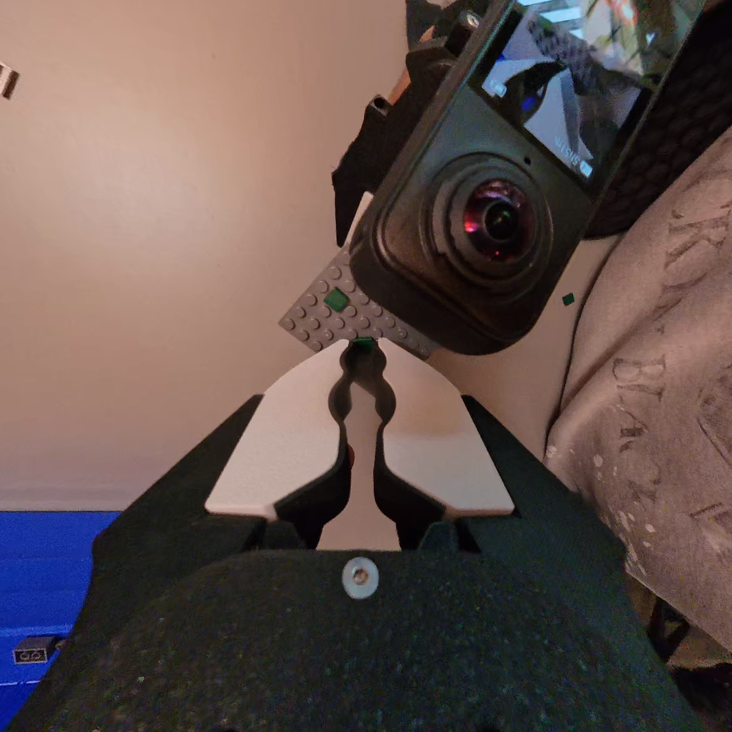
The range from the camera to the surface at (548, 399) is 11 inches.
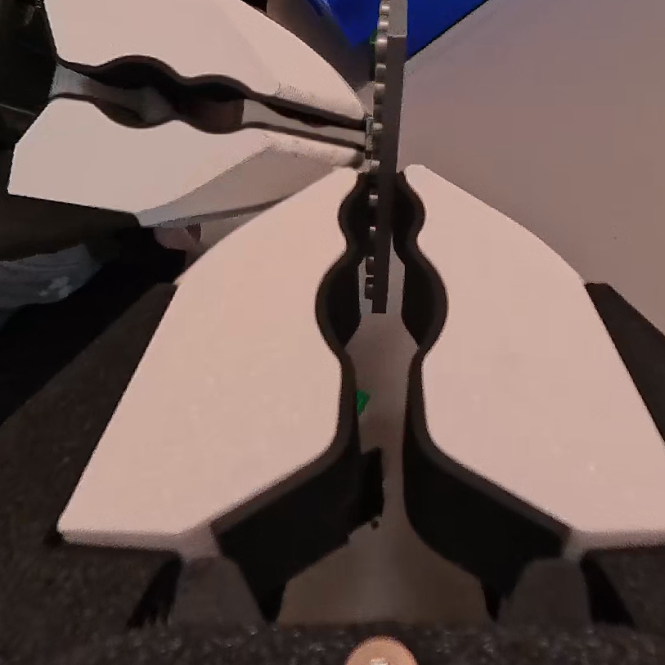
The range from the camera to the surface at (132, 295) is 13 inches.
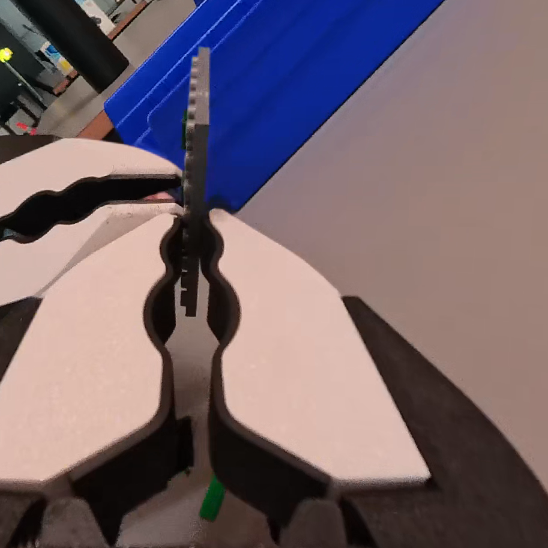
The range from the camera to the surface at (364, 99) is 14 inches.
